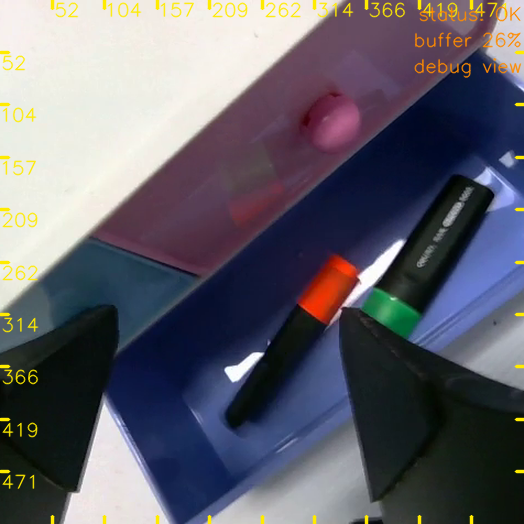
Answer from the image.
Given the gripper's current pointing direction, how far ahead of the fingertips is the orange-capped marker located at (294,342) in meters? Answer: 0.037 meters
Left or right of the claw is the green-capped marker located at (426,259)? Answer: right
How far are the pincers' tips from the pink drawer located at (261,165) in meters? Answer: 0.053 meters
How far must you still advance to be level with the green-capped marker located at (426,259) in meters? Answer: 0.060 meters
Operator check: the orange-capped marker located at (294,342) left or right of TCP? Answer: right
